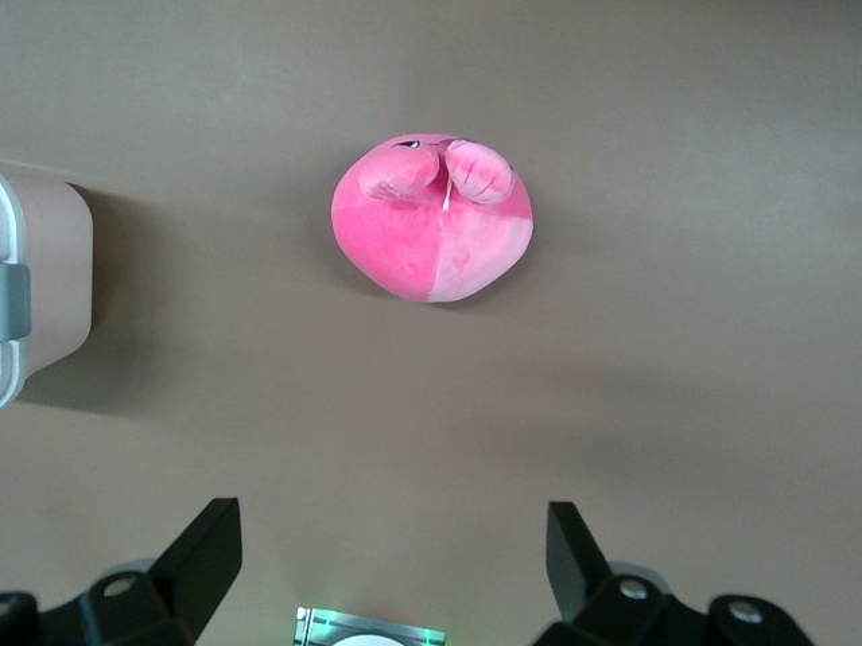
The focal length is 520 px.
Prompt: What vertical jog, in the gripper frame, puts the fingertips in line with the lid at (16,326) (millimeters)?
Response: Up by 27 millimeters.

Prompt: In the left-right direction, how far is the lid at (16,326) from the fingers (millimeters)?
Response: Left by 337 millimeters.

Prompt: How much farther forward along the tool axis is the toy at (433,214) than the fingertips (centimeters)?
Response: 26.6 centimeters.

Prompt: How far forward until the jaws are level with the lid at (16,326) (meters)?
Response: 0.277 meters.

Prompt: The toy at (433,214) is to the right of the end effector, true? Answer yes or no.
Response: Yes.

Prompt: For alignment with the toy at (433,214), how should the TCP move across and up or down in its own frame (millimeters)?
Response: Right by 12 millimeters, up by 118 millimeters.

